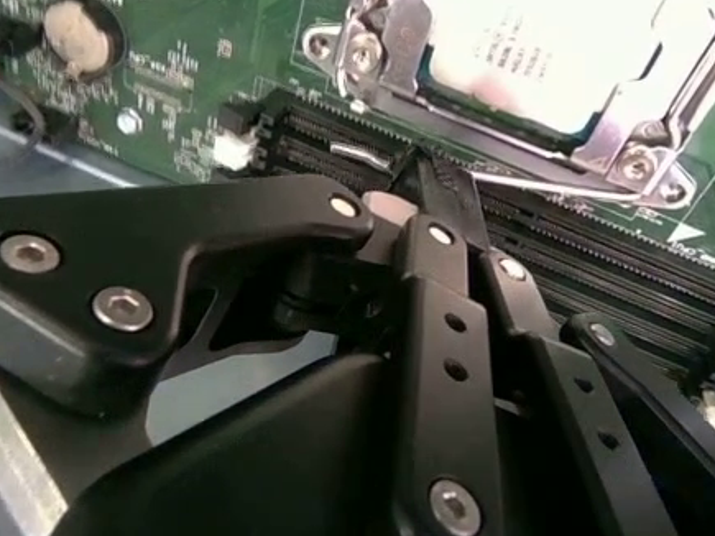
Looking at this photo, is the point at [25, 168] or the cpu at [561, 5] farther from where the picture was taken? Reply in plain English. Farther: the point at [25, 168]
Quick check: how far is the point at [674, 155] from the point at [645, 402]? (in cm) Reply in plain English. Straight line: 6.7 cm.
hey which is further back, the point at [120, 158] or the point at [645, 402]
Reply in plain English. The point at [120, 158] is farther.
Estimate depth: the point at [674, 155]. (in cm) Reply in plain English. Maybe 14.5 cm.
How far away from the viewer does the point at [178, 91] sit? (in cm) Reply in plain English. Maybe 18.5 cm.
